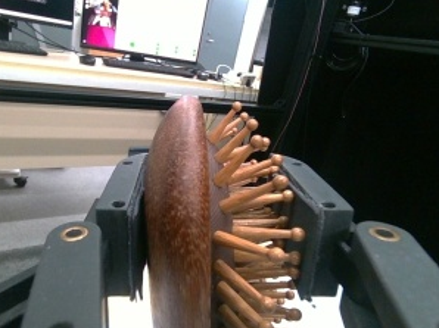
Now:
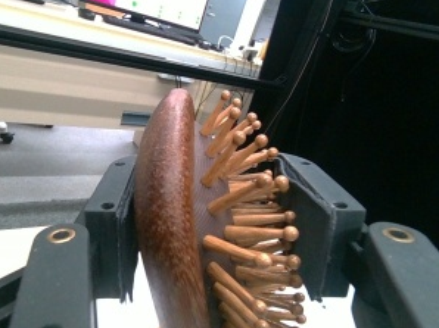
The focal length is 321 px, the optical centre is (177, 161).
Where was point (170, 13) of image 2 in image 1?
[167, 49]
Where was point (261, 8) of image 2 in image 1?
[258, 28]
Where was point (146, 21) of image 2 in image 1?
[145, 58]
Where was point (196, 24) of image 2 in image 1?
[193, 56]
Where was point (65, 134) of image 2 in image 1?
[76, 172]
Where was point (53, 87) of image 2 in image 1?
[61, 132]
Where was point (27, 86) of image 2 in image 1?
[35, 133]
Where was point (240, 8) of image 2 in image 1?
[238, 32]
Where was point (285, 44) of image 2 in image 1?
[279, 69]
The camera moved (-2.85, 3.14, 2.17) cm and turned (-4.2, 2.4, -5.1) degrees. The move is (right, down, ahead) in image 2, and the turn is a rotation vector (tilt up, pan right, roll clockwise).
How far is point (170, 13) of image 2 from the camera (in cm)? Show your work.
In image 1: (167, 49)
Lens distortion: small
Corrected for the turn = (167, 49) rotated by (4.2, -2.4, 5.1) degrees = (164, 21)
Shift in y = 21 - 13 = 8 px, too small to triangulate
Estimated depth ≈ 157.8 cm
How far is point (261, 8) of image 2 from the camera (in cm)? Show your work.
In image 1: (258, 28)
Lens distortion: small
Corrected for the turn = (258, 28) rotated by (4.2, -2.4, 5.1) degrees = (259, 9)
Shift in x = 259 - 261 = -2 px, too small to triangulate
Estimated depth ≈ 395.6 cm
